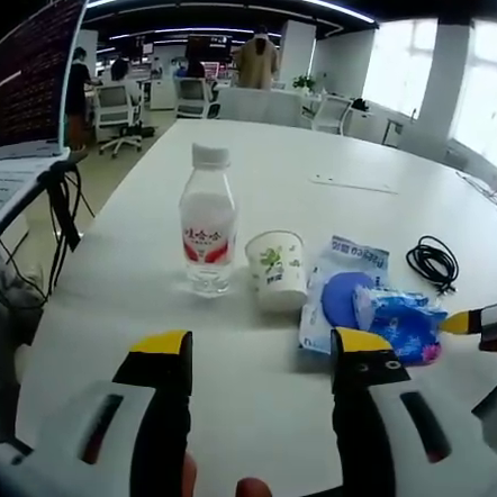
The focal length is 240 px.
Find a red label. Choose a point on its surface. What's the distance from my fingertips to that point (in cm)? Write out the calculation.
Where the fingertips would meet: at (257, 320), depth: about 12.4 cm
Red label: at (210, 249), depth: about 21.4 cm
Ahead = object depth - fingertip depth = 21.4 - 12.4 = 9.0 cm
Right of the fingertips: about -4.5 cm
Down from the fingertips: about -3.2 cm
Total distance = sqrt(ahead^2 + right^2 + down^2) = sqrt(9.0^2 + (-4.5)^2 + (-3.2)^2) = 10.6 cm
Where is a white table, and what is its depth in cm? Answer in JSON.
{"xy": [268, 410], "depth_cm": 16.9}
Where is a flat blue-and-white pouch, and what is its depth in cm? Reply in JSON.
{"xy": [336, 289], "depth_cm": 28.5}
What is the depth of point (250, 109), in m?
1.09
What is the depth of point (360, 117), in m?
2.97
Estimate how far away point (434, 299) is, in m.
0.30
